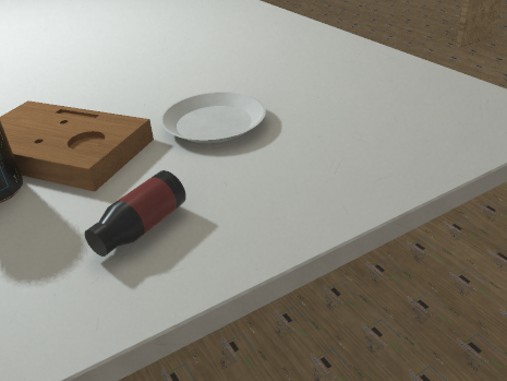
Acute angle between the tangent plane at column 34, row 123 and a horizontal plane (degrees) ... 0°
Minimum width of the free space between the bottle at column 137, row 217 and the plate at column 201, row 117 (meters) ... 0.102 meters
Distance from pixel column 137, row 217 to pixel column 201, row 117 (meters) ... 0.265 meters
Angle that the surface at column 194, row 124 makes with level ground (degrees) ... 0°
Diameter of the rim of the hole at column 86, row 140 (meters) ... 0.046 meters
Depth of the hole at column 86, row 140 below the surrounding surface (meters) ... 0.008 meters
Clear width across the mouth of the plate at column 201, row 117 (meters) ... 0.139 meters
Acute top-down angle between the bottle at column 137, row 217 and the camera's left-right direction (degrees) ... 55°
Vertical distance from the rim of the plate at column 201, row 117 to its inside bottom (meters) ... 0.014 meters
